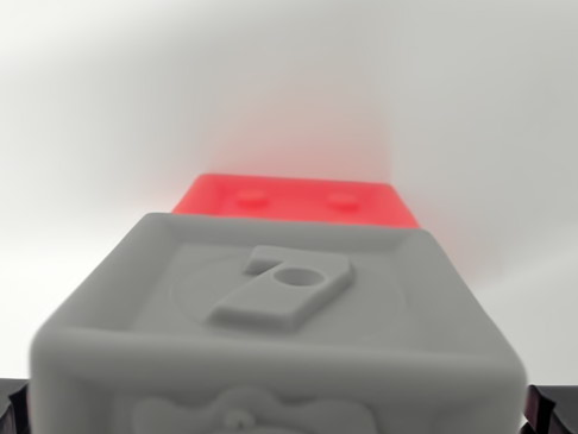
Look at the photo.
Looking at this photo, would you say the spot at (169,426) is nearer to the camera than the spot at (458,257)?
yes
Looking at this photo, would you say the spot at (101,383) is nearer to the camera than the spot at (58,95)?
yes
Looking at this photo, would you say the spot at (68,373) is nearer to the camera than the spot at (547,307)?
yes
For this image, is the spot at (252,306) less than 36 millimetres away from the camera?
no
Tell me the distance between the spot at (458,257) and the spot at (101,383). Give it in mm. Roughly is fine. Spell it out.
one hundred twenty-seven millimetres
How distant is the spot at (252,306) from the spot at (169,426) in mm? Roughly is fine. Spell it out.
nineteen millimetres
